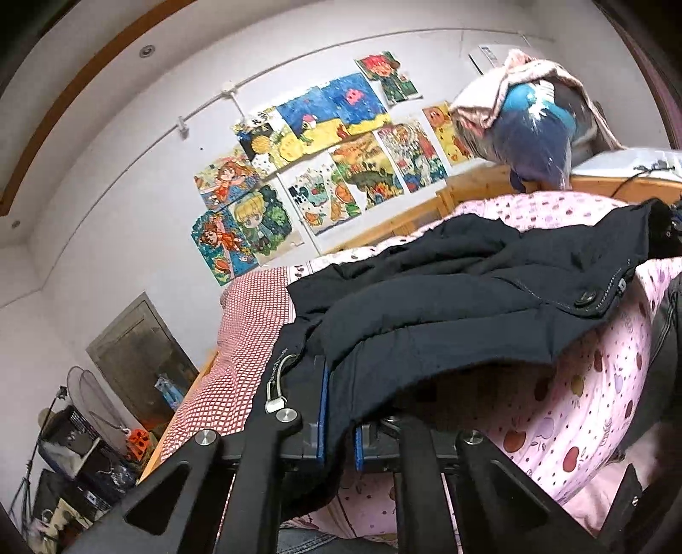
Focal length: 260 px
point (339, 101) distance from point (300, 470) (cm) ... 145.8
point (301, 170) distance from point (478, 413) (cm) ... 126.2
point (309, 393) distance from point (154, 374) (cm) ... 189.8
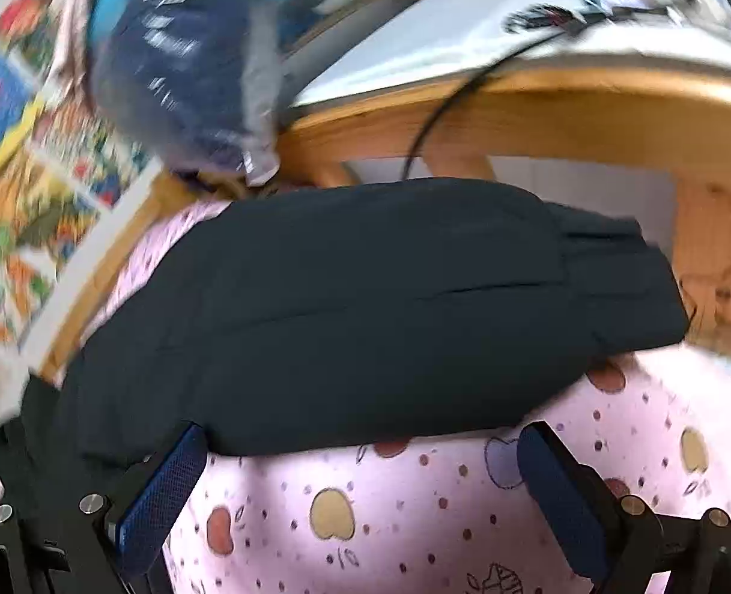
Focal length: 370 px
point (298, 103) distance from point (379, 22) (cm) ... 23.4
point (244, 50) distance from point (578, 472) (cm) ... 35.2
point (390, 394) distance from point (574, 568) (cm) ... 7.2
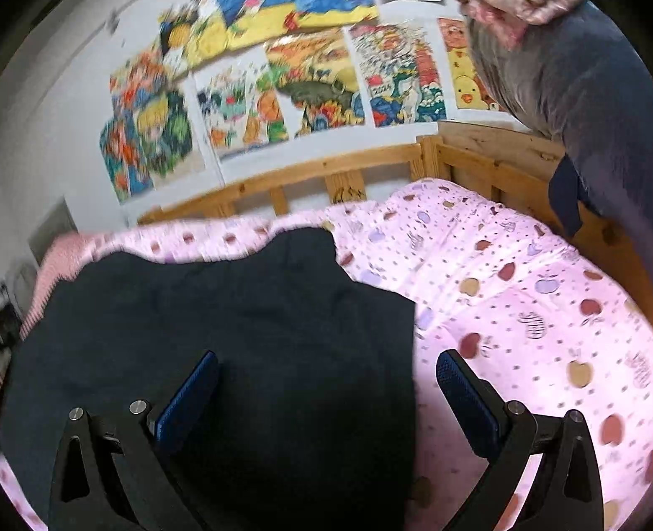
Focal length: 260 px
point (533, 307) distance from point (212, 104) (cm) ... 95.7
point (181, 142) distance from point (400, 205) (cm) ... 84.2
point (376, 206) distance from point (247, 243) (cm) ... 18.5
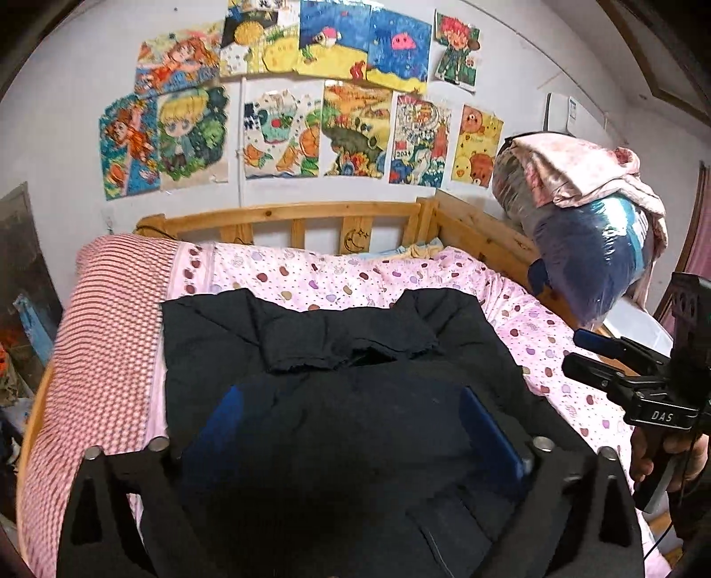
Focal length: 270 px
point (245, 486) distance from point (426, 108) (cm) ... 119.1
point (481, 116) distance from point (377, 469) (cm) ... 132.0
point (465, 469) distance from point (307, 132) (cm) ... 97.9
